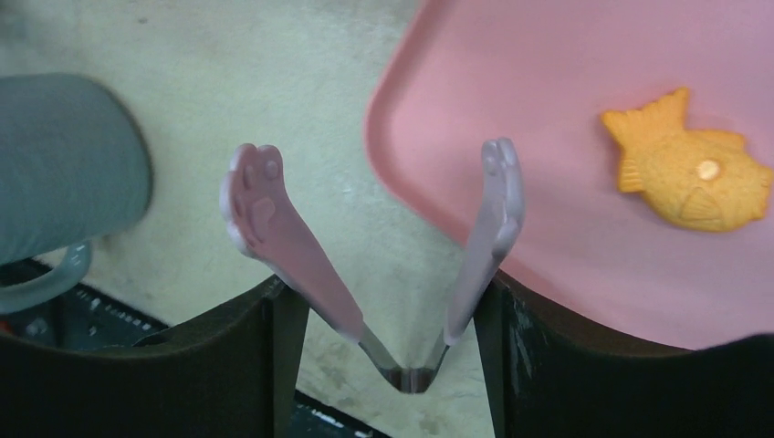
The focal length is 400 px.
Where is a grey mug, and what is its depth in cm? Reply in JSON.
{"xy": [73, 154], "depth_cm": 20.3}
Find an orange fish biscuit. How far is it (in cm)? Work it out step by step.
Pixel: (700, 182)
Opposite edges: (619, 111), (749, 221)
Size in the image = √((749 - 619)² + (221 - 111)²) = 170 px
True size ≈ 5.8 cm
Distance from the camera = focal length · true size / size in the image = 400 · 5.8 / 170 = 13.6 cm
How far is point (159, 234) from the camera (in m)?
0.266
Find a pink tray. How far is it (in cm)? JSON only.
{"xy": [511, 68], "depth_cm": 16.0}
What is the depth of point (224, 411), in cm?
7.3
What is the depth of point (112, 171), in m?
0.223
